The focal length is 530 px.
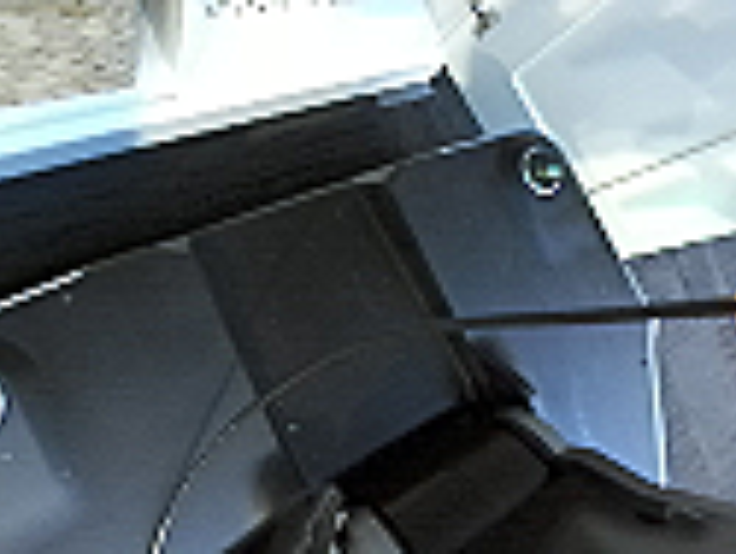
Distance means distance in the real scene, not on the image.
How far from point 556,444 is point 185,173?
563 millimetres

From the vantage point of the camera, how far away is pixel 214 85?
2.257ft

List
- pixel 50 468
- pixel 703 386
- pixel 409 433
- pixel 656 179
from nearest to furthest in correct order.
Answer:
pixel 50 468
pixel 409 433
pixel 656 179
pixel 703 386

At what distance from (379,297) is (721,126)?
1.354ft

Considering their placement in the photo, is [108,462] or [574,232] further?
[574,232]

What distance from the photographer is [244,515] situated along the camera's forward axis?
0.391 m

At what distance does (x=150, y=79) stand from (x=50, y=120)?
0.119m

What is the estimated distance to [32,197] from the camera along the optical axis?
25.17 inches

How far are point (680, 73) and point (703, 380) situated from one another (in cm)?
70.0

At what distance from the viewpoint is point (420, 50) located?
2.693 ft

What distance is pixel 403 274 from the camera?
531mm

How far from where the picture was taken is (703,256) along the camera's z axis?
41.25 inches

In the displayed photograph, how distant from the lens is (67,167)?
65.9cm

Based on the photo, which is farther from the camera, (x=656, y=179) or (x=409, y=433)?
(x=656, y=179)

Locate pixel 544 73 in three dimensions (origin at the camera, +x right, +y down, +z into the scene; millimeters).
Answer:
(241, -276, 713)

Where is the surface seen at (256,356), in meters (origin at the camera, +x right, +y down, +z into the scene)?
(-0.096, 0.069, 0.460)

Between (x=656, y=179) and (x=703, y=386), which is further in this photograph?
(x=703, y=386)

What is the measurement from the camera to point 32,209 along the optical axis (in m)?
0.637

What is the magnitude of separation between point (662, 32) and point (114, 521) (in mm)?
684

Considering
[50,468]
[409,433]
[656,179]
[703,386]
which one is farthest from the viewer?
[703,386]

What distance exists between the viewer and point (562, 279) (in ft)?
1.812

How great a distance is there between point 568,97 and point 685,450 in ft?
2.380

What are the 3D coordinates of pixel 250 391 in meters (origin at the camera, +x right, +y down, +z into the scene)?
(-0.092, 0.090, 0.418)
